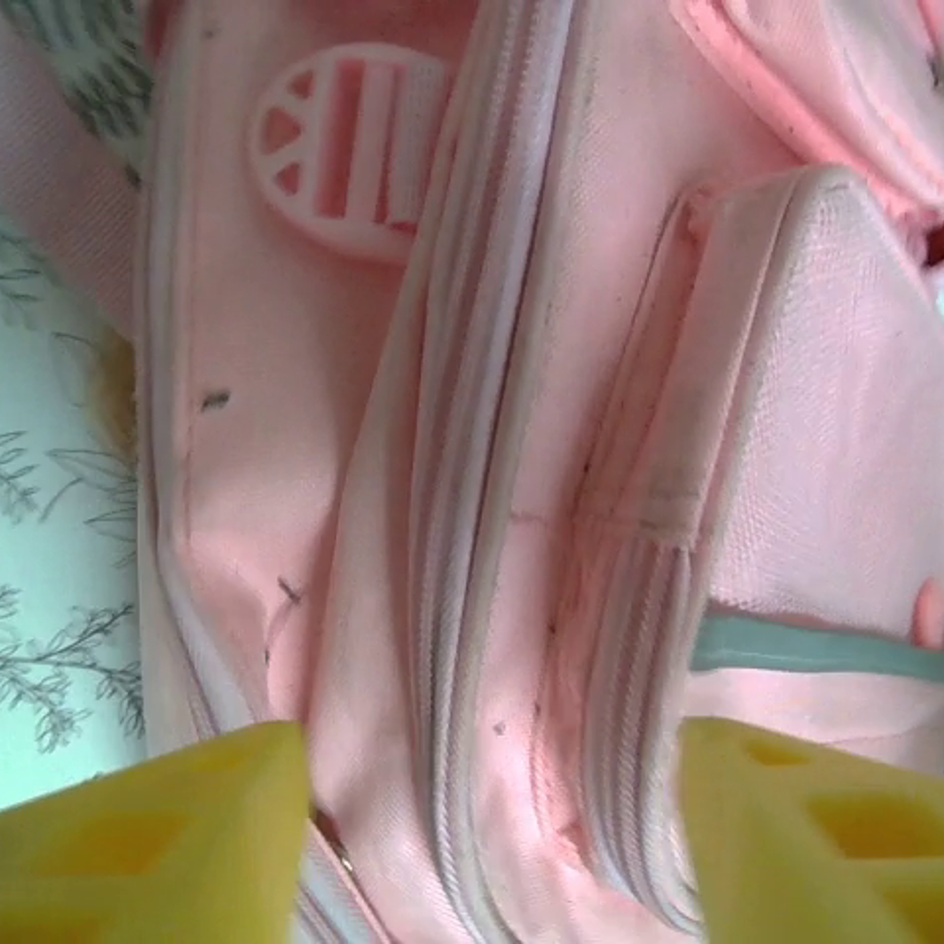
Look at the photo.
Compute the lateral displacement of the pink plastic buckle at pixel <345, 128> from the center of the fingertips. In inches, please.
0.9 in left or so.

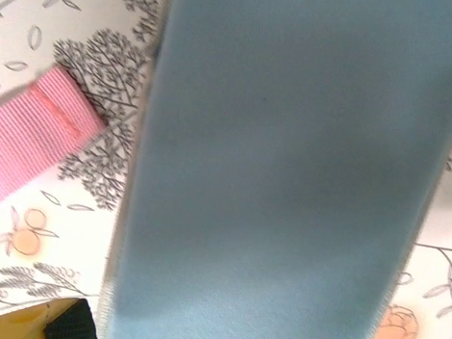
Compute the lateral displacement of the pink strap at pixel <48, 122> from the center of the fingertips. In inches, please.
3.1 in left or so.

